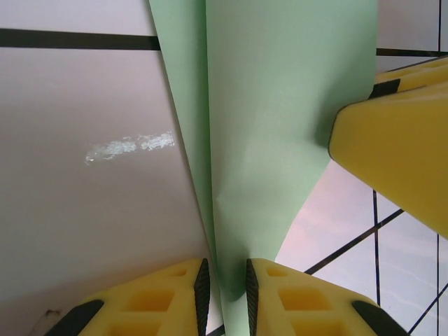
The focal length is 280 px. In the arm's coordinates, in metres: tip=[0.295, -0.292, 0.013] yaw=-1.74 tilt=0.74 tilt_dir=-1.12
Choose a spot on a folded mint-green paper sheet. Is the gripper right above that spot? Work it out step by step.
Folded mint-green paper sheet: pixel (281, 127)
Going straight down, the gripper lands at: (221, 267)
Gap right in the picture ≈ 0.014 m
Gap up in the picture ≈ 0.048 m
Picture right, in the arm's axes = (cos(yaw), sin(yaw)) = (cos(-1.74), sin(-1.74)) = (-0.168, -0.986)
Picture up, in the arm's axes = (-sin(yaw), cos(yaw)) = (0.986, -0.168)
Move = gap right × picture right + gap up × picture up = 0.014 × (-0.168, -0.986) + 0.048 × (0.986, -0.168) = (0.045, -0.022) m
Goal = tip + move = (0.295, -0.292) + (0.045, -0.022) = (0.340, -0.314) m
Distance to move = √(0.045² + (-0.022)²) = 0.050 m
Lined up (within 0.02 m)? 0.050 ≥ 0.02, so no
